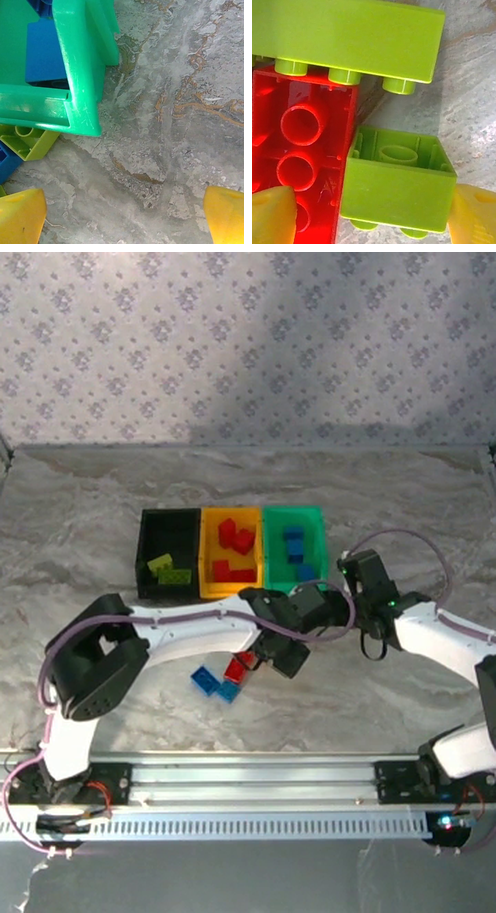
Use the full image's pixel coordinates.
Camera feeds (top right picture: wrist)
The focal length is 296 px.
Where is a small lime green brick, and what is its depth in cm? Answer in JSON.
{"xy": [397, 184], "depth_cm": 8.4}
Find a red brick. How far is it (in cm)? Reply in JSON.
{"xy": [298, 150], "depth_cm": 9.6}
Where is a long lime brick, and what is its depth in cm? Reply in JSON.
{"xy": [320, 30], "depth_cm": 7.7}
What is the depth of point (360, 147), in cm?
9.7
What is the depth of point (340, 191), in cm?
9.3
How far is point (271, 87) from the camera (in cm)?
9.4
